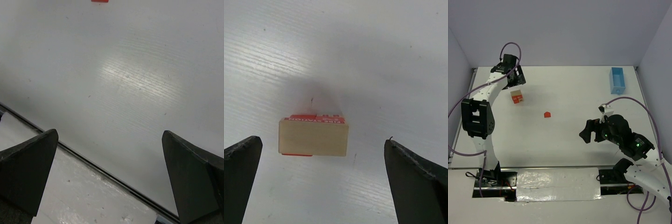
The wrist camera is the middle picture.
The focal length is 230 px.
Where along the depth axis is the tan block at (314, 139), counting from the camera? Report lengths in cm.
Approx. 19.4 cm
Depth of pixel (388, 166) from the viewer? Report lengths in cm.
Approx. 13.7 cm
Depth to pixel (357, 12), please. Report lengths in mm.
Approx. 247 mm
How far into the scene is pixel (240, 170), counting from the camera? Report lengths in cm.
Approx. 11.7 cm
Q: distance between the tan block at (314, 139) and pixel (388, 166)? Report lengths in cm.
Approx. 7.7 cm
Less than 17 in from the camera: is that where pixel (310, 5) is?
Yes
